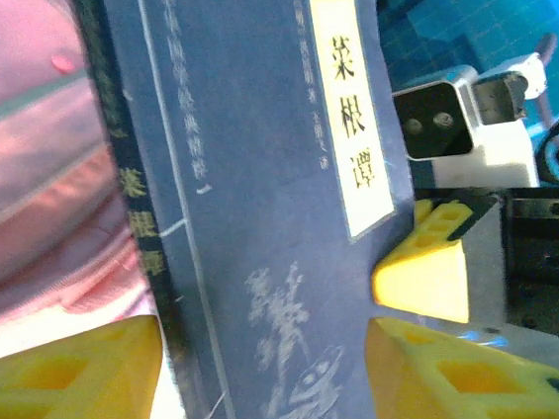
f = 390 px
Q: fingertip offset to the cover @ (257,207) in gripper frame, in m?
left: 0.002 meters / up: 0.018 meters / forward: 0.033 meters
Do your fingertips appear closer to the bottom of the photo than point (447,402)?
no
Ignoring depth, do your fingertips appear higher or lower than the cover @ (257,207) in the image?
lower
